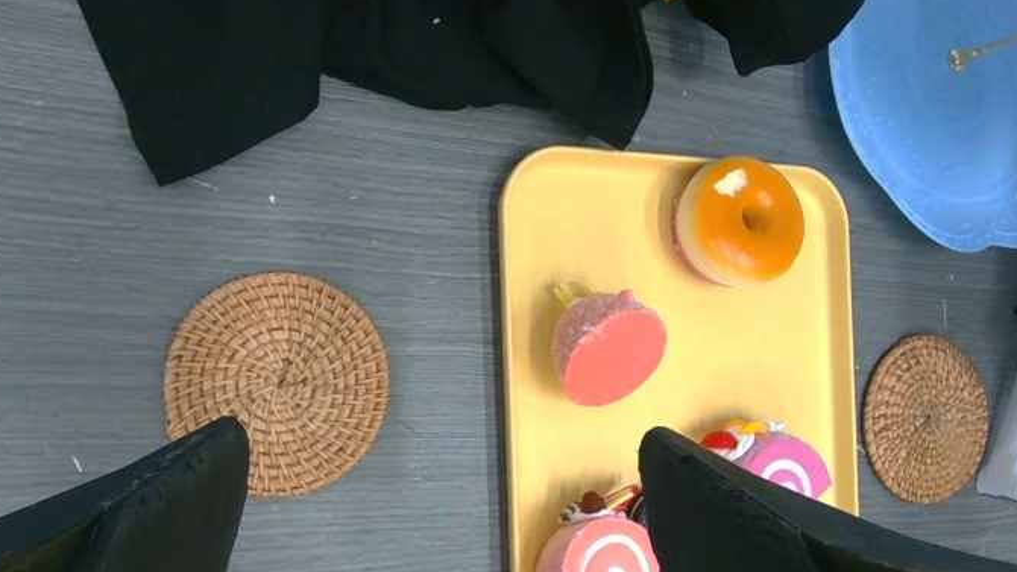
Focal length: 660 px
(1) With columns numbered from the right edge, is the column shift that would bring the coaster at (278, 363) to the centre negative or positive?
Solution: negative
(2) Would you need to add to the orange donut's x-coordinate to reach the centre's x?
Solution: no
